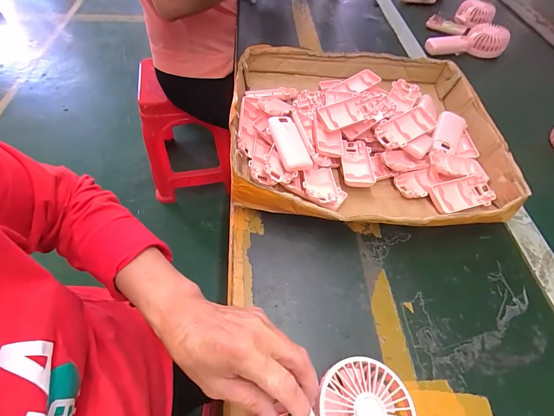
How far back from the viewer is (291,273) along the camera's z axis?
379 millimetres

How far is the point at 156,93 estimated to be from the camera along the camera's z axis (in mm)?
930

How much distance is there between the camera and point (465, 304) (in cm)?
37.3

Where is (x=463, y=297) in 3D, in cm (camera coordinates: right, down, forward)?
(23.2, 11.2, 37.8)

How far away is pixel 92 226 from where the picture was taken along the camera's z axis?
0.962ft

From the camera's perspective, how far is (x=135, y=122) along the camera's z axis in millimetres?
1424

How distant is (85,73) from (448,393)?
1.959 meters

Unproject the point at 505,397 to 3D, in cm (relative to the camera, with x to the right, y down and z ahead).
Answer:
(23.9, 19.8, 32.1)

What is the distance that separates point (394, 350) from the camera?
338 mm

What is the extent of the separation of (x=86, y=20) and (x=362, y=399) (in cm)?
216.3

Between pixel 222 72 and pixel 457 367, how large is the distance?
789 mm

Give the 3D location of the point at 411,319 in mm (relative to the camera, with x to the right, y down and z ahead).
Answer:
(160, 133, 360)

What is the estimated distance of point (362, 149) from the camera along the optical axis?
470 mm

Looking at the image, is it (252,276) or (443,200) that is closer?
(252,276)

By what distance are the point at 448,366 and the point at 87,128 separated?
179.3cm

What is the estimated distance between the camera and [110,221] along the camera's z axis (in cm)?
30.1

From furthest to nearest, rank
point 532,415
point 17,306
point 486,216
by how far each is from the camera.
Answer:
1. point 486,216
2. point 532,415
3. point 17,306

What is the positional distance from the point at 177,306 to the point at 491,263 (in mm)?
402

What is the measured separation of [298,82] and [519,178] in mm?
387

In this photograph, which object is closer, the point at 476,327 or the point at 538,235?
the point at 476,327

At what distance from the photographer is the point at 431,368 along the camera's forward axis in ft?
1.085

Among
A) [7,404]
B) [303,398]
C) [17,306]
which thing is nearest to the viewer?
[7,404]

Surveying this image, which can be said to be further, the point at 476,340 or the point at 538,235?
the point at 538,235
